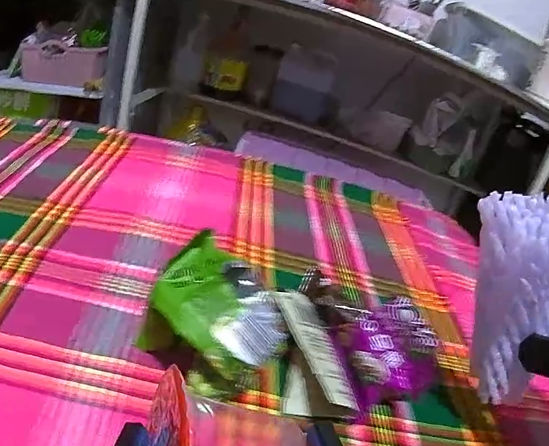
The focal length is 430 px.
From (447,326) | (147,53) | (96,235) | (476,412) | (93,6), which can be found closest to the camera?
(476,412)

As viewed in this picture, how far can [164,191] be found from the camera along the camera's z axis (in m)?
0.341

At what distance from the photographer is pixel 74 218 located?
0.898 feet

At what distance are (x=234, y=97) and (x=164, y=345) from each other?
1.105 metres

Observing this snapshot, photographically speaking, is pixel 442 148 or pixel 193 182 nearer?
pixel 193 182

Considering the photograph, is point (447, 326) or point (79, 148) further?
point (79, 148)

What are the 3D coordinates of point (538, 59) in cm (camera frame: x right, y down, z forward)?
(64.1, -43.7, 84.5)

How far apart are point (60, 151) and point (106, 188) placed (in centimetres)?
9.1

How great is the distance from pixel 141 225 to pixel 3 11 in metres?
1.115

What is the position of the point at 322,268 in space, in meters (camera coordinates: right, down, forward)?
(0.034, 0.032, 0.304)

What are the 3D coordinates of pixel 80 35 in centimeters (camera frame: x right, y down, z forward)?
(-42.8, -46.4, 86.0)

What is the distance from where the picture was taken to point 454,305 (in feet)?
1.037

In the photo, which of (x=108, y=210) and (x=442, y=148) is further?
(x=442, y=148)

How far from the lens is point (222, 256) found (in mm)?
188

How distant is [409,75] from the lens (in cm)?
126.9

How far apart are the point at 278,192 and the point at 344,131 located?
87.1 cm

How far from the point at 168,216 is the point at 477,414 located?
9.81 inches

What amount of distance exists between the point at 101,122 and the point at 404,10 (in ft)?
2.940

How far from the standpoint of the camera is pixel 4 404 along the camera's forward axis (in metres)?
0.139

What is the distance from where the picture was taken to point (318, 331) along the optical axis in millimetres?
216

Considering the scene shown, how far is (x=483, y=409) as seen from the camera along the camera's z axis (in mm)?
221

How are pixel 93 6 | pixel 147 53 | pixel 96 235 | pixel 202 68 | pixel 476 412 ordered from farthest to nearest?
pixel 202 68
pixel 147 53
pixel 93 6
pixel 96 235
pixel 476 412

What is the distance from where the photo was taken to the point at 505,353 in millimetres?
180
